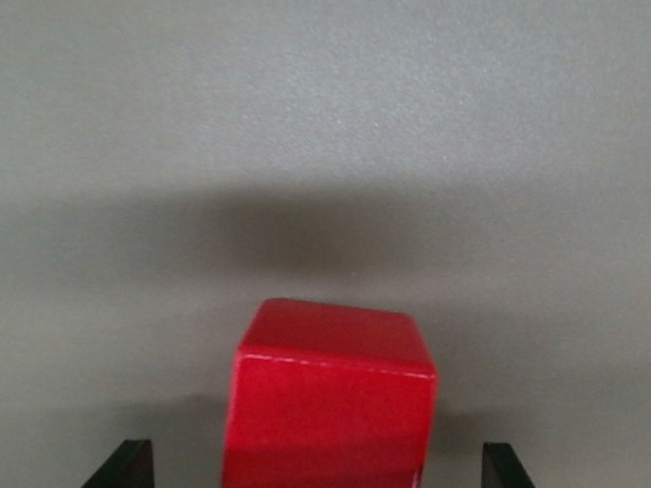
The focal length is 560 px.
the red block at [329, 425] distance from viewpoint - 13.7 cm
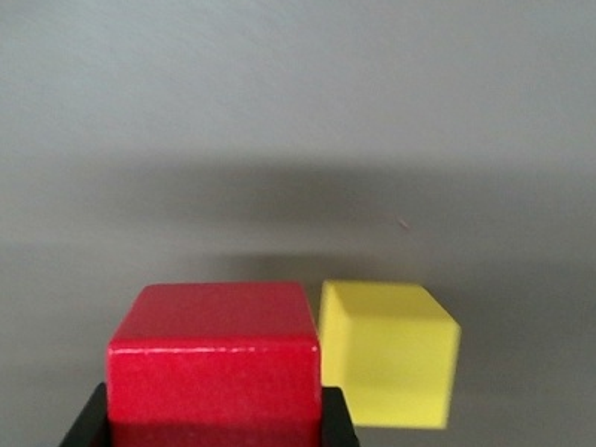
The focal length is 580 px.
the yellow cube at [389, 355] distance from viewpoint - 24.8 cm
